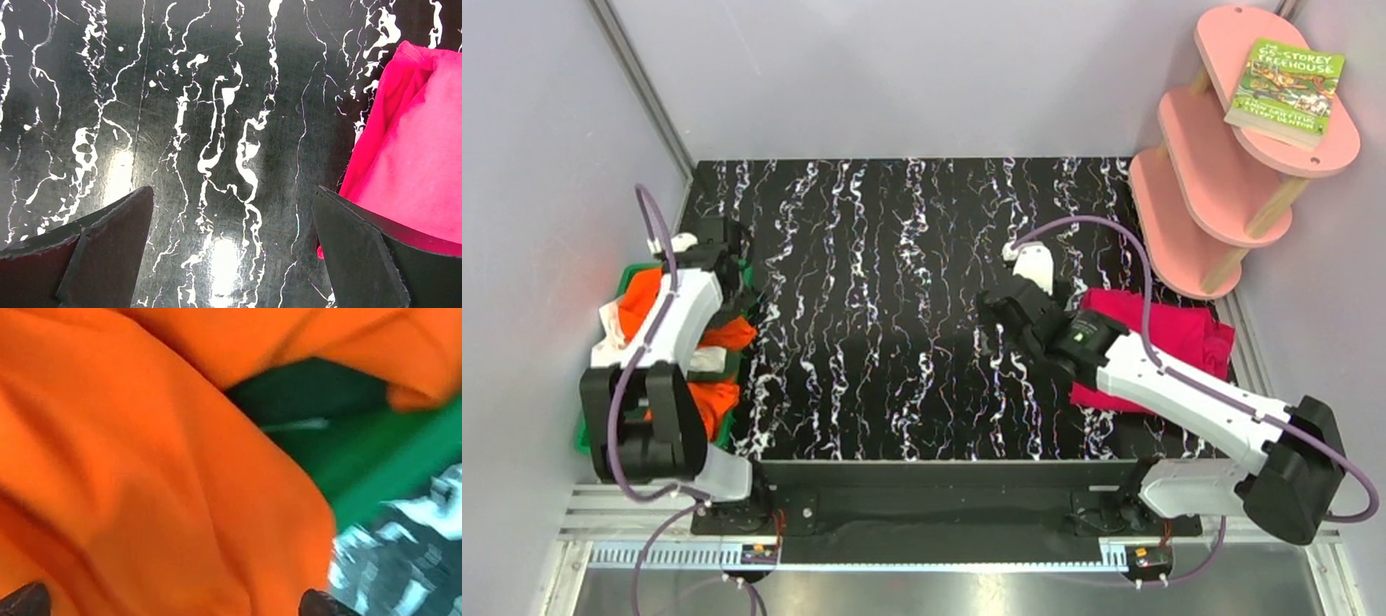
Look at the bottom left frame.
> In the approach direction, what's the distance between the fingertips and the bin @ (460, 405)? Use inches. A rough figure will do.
About 2 inches.
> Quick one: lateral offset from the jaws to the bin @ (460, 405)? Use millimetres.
Right 87 millimetres.
